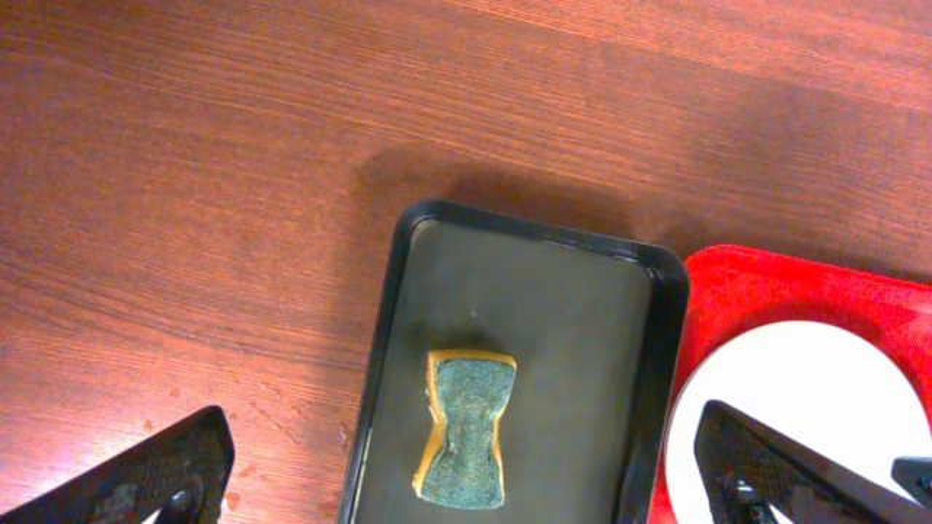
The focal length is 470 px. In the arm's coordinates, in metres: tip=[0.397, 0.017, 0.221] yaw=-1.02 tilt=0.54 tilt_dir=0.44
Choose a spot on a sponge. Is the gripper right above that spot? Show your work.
Sponge: at (471, 373)
Spot straight below the gripper: (444, 338)
Error right in the image ≈ 0.017 m
Error up in the image ≈ -0.020 m
Image right, in the arm's axes = (cos(yaw), sin(yaw)) = (cos(-1.02), sin(-1.02)) = (0.523, -0.852)
Image up, in the arm's axes = (-sin(yaw), cos(yaw)) = (0.852, 0.523)
Move = error right · image right + error up · image up = 0.017 · (0.523, -0.852) + (-0.020) · (0.852, 0.523) = (-0.008, -0.025) m
Goal = tip + move = (0.397, 0.017) + (-0.008, -0.025) = (0.389, -0.008) m
Length of the move = √((-0.008)² + (-0.025)²) = 0.026 m
Lined up (within 0.02 m)? 0.026 ≥ 0.02, so no
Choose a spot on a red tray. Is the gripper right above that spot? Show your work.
Red tray: at (759, 288)
Spot straight below the gripper: (444, 338)
Error right in the image ≈ 0.229 m
Error up in the image ≈ 0.035 m
Image right, in the arm's axes = (cos(yaw), sin(yaw)) = (cos(-1.02), sin(-1.02)) = (0.523, -0.852)
Image up, in the arm's axes = (-sin(yaw), cos(yaw)) = (0.852, 0.523)
Move = error right · image right + error up · image up = 0.229 · (0.523, -0.852) + 0.035 · (0.852, 0.523) = (0.150, -0.177) m
Goal = tip + move = (0.397, 0.017) + (0.150, -0.177) = (0.547, -0.160) m
Length of the move = √(0.150² + (-0.177)²) = 0.232 m
Lined up (within 0.02 m)? 0.232 ≥ 0.02, so no
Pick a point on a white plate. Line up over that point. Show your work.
White plate: at (801, 373)
Spot straight below the gripper: (444, 338)
Error right in the image ≈ 0.259 m
Error up in the image ≈ -0.026 m
Image right, in the arm's axes = (cos(yaw), sin(yaw)) = (cos(-1.02), sin(-1.02)) = (0.523, -0.852)
Image up, in the arm's axes = (-sin(yaw), cos(yaw)) = (0.852, 0.523)
Move = error right · image right + error up · image up = 0.259 · (0.523, -0.852) + (-0.026) · (0.852, 0.523) = (0.113, -0.234) m
Goal = tip + move = (0.397, 0.017) + (0.113, -0.234) = (0.510, -0.217) m
Length of the move = √(0.113² + (-0.234)²) = 0.260 m
Lined up before moving (within 0.02 m)? 0.260 ≥ 0.02, so no
